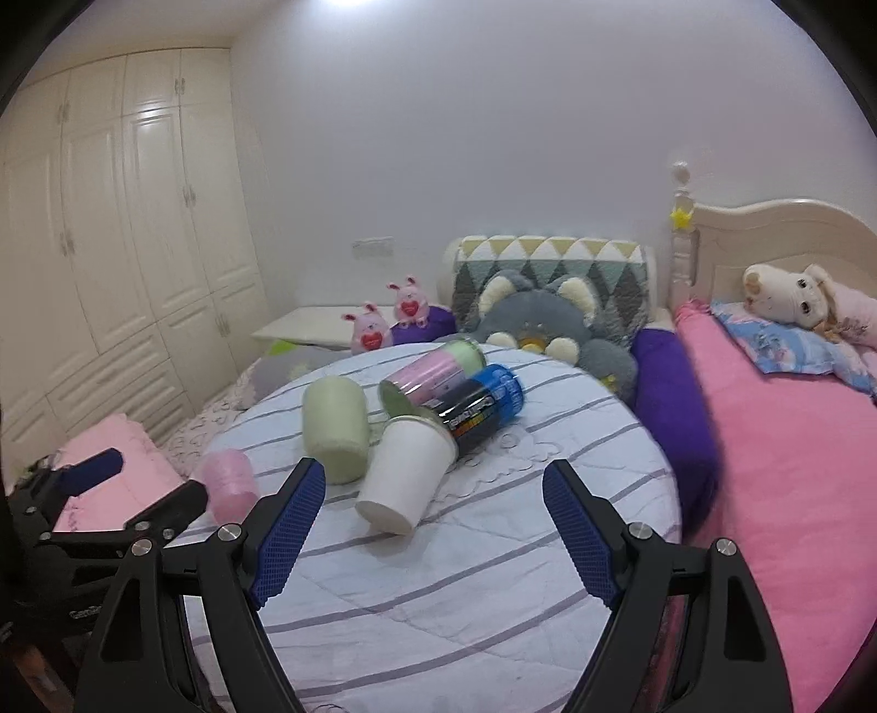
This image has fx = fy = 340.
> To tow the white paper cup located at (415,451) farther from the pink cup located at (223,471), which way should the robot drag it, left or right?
Right.
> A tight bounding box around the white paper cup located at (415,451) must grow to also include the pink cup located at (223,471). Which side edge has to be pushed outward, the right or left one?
Left.
